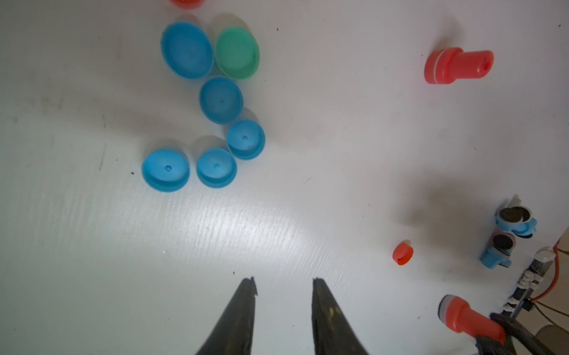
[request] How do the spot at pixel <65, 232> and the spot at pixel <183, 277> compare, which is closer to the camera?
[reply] spot at pixel <65, 232>
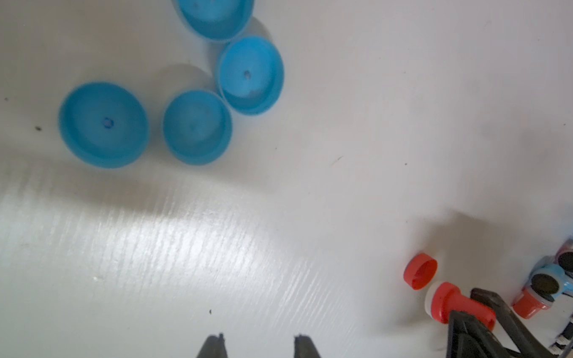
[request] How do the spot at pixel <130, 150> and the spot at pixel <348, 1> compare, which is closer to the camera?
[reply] spot at pixel <130, 150>
